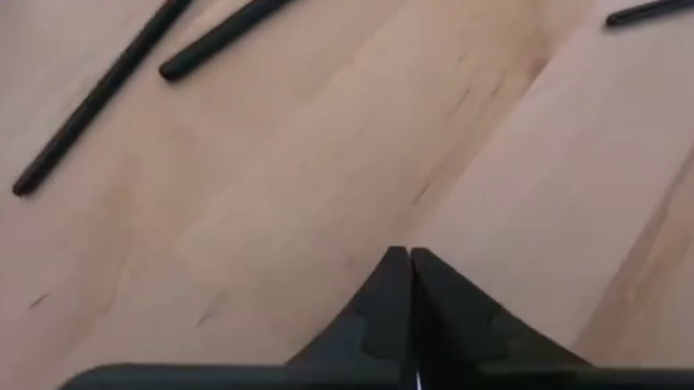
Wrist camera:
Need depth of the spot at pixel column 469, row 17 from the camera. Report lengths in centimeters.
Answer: 12.3 cm
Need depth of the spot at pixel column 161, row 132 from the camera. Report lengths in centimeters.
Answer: 12.0 cm
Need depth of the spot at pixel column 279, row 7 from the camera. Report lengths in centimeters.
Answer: 13.0 cm
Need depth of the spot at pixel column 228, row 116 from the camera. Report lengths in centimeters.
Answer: 12.0 cm
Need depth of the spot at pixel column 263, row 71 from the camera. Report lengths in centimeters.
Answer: 12.4 cm
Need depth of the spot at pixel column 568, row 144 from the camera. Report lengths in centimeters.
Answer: 10.9 cm
